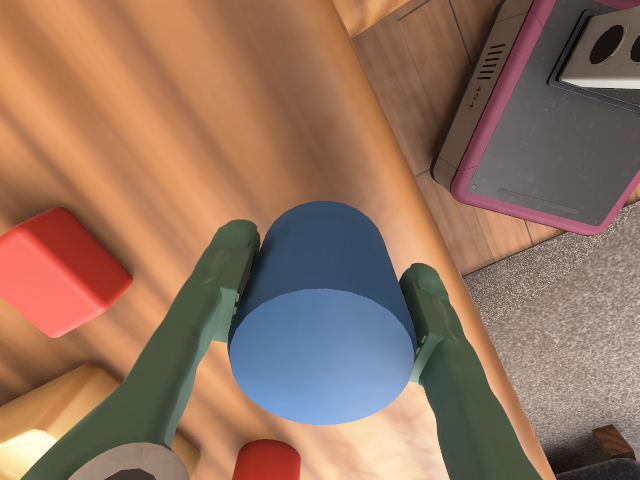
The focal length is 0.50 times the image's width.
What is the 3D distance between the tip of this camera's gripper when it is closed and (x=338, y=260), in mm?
37

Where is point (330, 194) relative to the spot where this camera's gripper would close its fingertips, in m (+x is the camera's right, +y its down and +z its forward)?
(0.003, -0.040, 0.049)

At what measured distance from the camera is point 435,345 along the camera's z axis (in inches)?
4.01

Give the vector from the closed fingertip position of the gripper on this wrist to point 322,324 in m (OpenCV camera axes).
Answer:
(-0.002, 0.009, -0.043)

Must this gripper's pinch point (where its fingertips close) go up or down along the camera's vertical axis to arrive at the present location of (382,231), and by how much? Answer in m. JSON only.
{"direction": "up", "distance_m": 0.019}

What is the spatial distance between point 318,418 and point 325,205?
0.080 metres

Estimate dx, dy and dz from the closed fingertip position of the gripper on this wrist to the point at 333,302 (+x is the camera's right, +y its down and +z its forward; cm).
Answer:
(0.1, 0.3, -4.5)

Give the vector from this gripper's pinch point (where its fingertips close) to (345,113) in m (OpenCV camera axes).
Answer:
(0.010, -0.078, 0.030)

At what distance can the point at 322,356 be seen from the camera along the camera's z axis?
0.316 feet

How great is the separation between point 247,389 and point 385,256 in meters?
0.066

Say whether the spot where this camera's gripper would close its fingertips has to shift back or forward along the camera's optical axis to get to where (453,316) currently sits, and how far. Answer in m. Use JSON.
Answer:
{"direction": "back", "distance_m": 0.021}

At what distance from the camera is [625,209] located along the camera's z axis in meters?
0.965

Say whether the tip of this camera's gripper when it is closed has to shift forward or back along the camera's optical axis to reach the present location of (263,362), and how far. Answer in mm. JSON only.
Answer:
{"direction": "back", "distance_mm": 36}

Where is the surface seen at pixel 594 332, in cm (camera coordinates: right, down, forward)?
(96.8, 32.6, 116.6)

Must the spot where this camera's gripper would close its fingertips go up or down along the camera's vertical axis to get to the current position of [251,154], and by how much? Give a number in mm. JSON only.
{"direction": "up", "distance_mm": 60}

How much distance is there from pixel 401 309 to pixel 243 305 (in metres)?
0.046

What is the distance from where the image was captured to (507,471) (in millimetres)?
67

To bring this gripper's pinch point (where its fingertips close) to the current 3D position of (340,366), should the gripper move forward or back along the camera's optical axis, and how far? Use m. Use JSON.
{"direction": "back", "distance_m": 0.037}

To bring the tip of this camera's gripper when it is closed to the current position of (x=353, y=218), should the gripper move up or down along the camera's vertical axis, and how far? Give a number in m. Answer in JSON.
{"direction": "up", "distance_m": 0.023}

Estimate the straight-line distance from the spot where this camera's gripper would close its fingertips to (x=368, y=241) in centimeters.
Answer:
2.5
